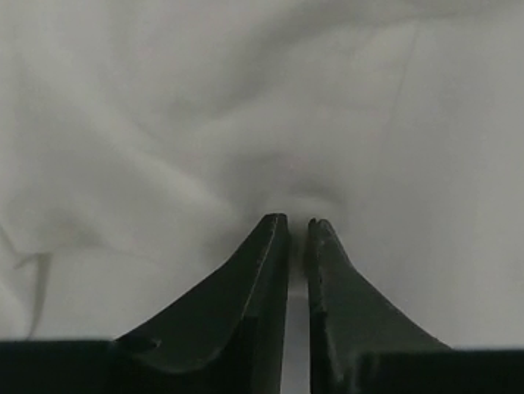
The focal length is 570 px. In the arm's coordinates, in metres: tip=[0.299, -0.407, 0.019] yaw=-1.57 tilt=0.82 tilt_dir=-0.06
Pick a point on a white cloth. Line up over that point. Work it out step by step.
White cloth: at (165, 11)
Where the gripper would land: (297, 224)
Error right in the image ≈ -0.034 m
Error up in the image ≈ 0.056 m
Image right, in the arm's axes = (cos(yaw), sin(yaw)) = (cos(-1.57), sin(-1.57)) = (0.001, -1.000)
Image up, in the arm's axes = (-sin(yaw), cos(yaw)) = (1.000, 0.001)
Move = error right * image right + error up * image up = -0.034 * (0.001, -1.000) + 0.056 * (1.000, 0.001) = (0.056, 0.034) m
Target = tip + move = (0.299, -0.407) + (0.056, 0.034) = (0.355, -0.373) m
Length of the move = sqrt(0.056^2 + 0.034^2) = 0.066 m
Lined up to begin with (within 0.02 m)? 0.066 >= 0.02, so no
